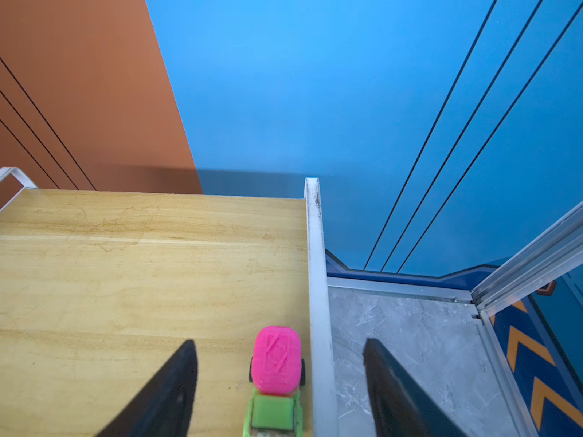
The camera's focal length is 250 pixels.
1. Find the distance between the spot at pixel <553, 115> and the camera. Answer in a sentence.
Measured from the camera, the spot at pixel <553, 115> is 29.0 cm away.
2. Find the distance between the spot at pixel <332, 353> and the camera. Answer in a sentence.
Measured from the camera, the spot at pixel <332, 353> is 13.6 cm away.
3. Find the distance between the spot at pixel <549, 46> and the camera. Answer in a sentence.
Measured from the camera, the spot at pixel <549, 46> is 24.2 cm away.
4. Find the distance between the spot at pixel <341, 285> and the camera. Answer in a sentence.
Measured from the camera, the spot at pixel <341, 285> is 56.1 cm away.
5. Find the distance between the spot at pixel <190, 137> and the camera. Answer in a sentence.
Measured from the camera, the spot at pixel <190, 137> is 33.4 cm away.
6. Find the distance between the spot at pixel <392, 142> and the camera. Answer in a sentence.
Measured from the camera, the spot at pixel <392, 142> is 32.6 cm away.
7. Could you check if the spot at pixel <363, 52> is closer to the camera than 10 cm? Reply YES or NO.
NO
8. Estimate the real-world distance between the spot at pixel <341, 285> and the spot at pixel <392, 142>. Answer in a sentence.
Taking depth into account, the spot at pixel <341, 285> and the spot at pixel <392, 142> are 33.2 cm apart.
